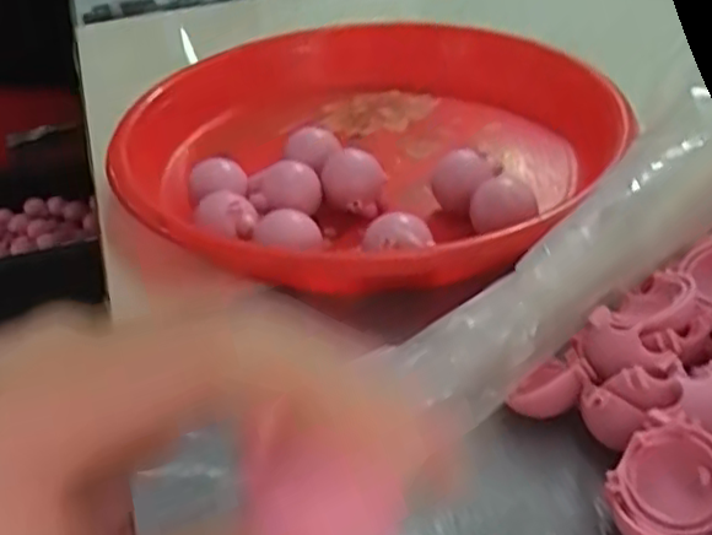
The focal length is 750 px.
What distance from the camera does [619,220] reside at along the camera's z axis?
26.9cm

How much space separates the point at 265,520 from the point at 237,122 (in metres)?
0.364

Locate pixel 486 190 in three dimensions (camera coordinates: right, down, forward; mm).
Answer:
(57, -34, 331)

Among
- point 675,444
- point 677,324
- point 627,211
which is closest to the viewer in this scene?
point 675,444

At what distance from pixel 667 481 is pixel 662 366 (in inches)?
1.42

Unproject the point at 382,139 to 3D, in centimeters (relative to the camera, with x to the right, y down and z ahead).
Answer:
(1.5, -7.3, 42.8)

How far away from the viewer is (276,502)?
0.127 meters

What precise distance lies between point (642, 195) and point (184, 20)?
510 mm

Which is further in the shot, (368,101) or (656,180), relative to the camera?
(368,101)

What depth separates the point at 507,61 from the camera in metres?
0.426

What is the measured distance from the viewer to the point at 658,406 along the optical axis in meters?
0.225

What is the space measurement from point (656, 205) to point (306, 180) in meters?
0.159

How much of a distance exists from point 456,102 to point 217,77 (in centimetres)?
14.4

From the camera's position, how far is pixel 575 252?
10.40 inches

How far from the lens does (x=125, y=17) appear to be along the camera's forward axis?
0.628 metres

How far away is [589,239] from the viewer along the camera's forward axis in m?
0.267

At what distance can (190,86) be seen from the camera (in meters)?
0.439

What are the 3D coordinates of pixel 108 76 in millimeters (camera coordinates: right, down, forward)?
(-241, -186, 735)

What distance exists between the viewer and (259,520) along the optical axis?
12.7 cm

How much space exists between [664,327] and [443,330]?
0.070m

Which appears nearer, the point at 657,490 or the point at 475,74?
the point at 657,490

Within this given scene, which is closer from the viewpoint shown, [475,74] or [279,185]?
[279,185]

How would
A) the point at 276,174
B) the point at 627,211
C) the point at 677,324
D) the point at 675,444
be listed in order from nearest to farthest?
the point at 675,444 → the point at 677,324 → the point at 627,211 → the point at 276,174
